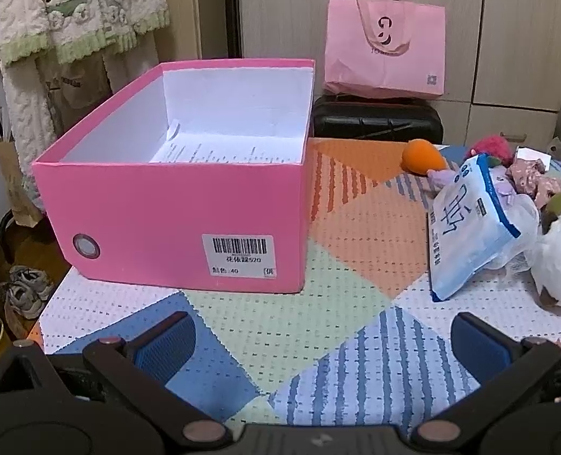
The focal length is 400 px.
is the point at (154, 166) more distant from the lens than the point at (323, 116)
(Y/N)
N
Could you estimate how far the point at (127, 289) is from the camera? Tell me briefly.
About 31 cm from the camera.
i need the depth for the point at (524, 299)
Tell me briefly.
Roughly 28 cm.
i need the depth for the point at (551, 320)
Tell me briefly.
Roughly 26 cm from the viewpoint.
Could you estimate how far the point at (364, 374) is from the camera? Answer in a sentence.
The point at (364, 374) sits about 24 cm away.
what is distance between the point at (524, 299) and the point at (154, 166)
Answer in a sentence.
That's roughly 30 cm.
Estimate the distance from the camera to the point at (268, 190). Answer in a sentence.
It's roughly 25 cm from the lens.
